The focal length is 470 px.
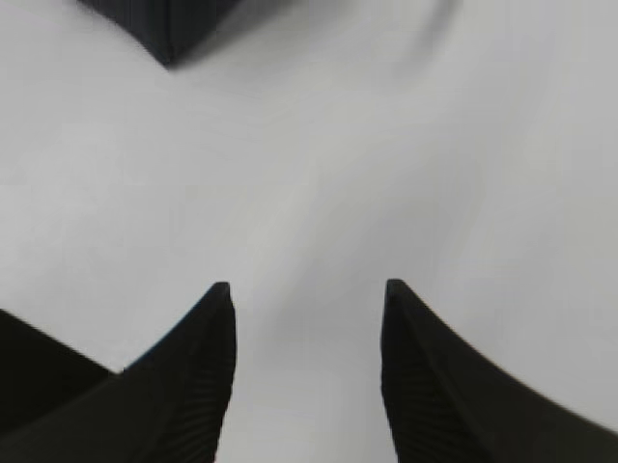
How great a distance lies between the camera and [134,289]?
24.0 cm

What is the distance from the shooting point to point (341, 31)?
268mm

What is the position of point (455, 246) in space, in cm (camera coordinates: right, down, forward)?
(8.3, 1.9, 27.4)

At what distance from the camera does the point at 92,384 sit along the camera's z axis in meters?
0.232

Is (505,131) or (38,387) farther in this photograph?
(505,131)

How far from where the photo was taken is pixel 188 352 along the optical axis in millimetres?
84

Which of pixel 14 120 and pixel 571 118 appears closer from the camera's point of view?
pixel 14 120

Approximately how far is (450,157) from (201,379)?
227 mm

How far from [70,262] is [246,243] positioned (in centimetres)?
8.6

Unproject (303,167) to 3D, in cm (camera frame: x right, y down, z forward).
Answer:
(-0.4, -2.6, 25.9)

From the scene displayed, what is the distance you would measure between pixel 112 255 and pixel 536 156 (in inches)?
9.70

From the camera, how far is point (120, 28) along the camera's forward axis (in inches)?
9.58

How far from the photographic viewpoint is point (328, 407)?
255 mm

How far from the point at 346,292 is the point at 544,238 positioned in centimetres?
12.6

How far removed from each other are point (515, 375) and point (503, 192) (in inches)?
4.19

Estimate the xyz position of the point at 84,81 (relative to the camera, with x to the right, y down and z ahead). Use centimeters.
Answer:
(-11.3, -6.6, 23.9)

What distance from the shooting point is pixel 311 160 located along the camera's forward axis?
26.0cm

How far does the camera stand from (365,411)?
258 mm

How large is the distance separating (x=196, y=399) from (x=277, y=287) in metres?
0.174

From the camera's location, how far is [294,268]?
25.5cm
